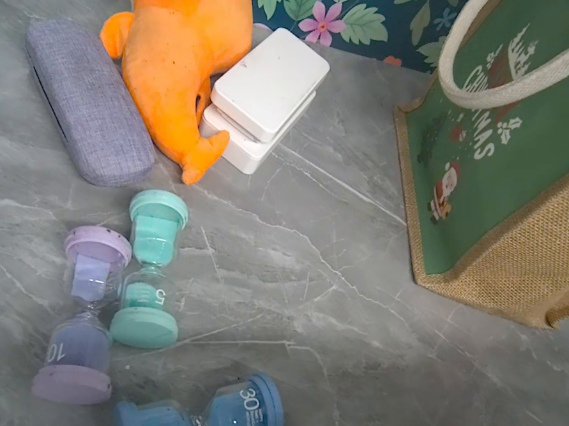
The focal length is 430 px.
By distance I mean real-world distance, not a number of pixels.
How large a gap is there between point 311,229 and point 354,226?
2.00 inches

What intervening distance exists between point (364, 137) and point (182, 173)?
0.24m

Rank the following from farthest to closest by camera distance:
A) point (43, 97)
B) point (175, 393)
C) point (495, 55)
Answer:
point (495, 55) > point (43, 97) > point (175, 393)

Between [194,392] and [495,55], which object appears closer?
[194,392]

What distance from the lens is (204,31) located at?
389 millimetres

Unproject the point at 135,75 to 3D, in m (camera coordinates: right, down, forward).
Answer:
(-0.125, -0.103, 0.362)

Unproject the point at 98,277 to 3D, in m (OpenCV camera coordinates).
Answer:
(-0.127, 0.042, 0.278)

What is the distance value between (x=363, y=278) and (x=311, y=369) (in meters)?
0.11

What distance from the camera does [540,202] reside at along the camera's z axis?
343 mm

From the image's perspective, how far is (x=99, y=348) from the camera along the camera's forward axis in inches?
9.46

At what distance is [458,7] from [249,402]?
1.858 ft

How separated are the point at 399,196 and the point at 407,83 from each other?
202mm

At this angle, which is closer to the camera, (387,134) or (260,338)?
(260,338)

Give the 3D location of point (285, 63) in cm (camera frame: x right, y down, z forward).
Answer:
(-0.2, -13.0, 43.5)

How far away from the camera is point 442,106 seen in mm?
480

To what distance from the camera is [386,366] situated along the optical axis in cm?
36.1

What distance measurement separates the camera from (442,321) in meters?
0.42

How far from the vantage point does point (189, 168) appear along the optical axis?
1.195ft

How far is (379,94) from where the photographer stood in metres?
0.59

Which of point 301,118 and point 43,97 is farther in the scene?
point 301,118

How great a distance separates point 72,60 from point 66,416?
0.25 m

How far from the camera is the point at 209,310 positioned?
12.58 inches

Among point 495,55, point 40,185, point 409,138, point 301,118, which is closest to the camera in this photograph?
point 40,185
